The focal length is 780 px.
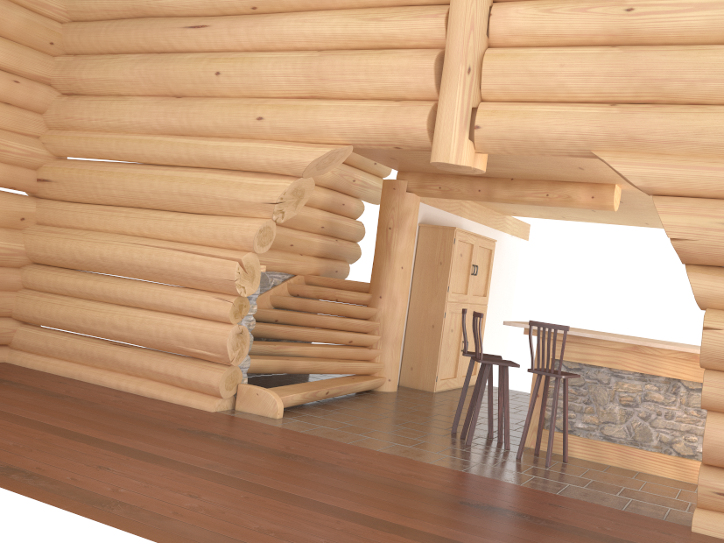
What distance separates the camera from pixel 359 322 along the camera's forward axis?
10.6 m

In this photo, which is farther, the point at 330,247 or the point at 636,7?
the point at 330,247

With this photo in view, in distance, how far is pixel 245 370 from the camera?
27.0ft

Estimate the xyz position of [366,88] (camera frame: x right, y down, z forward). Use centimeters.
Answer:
(4, -171, 728)

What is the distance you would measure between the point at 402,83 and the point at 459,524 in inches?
155

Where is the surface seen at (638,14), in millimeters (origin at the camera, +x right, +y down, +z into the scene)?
(2215, -2057, 6140)

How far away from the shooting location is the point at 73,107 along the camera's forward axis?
29.7ft

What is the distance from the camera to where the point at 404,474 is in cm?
621

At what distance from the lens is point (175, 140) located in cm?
834

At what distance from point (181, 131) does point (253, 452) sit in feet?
12.2

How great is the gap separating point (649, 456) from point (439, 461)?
2.15 m

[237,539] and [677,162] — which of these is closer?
[237,539]

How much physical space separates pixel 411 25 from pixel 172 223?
327 cm

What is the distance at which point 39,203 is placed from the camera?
9355 millimetres

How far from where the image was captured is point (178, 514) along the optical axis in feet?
15.1

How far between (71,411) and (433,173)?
5.61m

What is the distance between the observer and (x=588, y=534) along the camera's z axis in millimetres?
5175

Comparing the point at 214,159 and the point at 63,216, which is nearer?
the point at 214,159

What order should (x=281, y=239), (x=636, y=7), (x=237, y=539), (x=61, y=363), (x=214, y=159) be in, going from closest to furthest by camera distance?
(x=237, y=539) → (x=636, y=7) → (x=214, y=159) → (x=61, y=363) → (x=281, y=239)

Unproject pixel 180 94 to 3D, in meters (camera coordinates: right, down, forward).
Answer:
(-1.95, -1.91, 8.45)

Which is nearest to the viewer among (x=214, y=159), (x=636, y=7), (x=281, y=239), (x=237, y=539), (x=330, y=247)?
(x=237, y=539)

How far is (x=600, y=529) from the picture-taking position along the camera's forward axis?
5.33 metres

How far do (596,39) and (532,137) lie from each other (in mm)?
957
